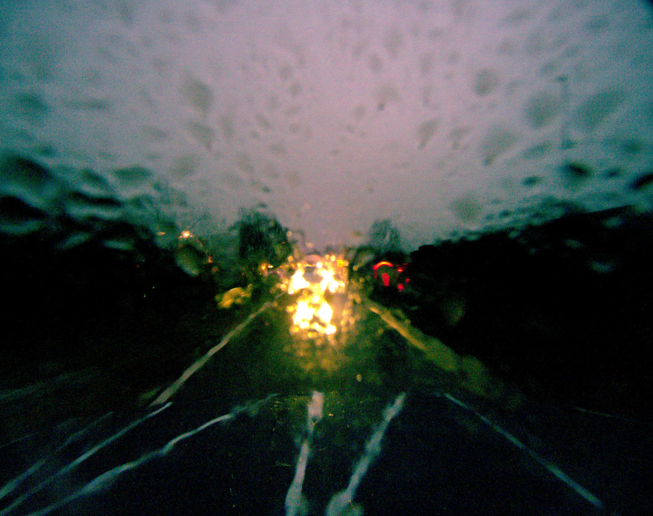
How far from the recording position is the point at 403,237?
1047cm

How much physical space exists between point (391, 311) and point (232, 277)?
657 cm

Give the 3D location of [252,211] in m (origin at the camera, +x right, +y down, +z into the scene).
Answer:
(-7.07, -4.40, 23.74)

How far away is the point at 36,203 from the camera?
790cm

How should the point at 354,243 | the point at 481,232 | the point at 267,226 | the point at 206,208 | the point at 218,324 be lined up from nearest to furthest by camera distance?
the point at 218,324 → the point at 206,208 → the point at 481,232 → the point at 267,226 → the point at 354,243

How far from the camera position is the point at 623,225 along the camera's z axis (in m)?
9.46

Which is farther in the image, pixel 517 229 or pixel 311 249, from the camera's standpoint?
pixel 517 229

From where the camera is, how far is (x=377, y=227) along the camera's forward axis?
11.6 m

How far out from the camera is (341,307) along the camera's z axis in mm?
9352

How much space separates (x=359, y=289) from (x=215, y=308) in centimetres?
924

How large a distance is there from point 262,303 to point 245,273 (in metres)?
4.10

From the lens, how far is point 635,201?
9.09 metres

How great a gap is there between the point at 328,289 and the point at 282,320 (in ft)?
17.0

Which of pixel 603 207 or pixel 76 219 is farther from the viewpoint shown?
pixel 603 207

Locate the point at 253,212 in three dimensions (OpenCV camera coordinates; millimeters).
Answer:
(-6925, -4251, 23773)

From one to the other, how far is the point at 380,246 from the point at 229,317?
6.88 meters

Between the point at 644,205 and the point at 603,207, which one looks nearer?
the point at 644,205

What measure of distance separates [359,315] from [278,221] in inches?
677

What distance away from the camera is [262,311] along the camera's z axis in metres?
9.11

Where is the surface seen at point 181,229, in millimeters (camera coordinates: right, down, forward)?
(-7908, -1539, 13478)

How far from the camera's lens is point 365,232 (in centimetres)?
1120

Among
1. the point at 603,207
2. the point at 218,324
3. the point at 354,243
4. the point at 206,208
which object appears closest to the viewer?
the point at 218,324

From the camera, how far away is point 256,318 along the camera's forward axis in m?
7.88
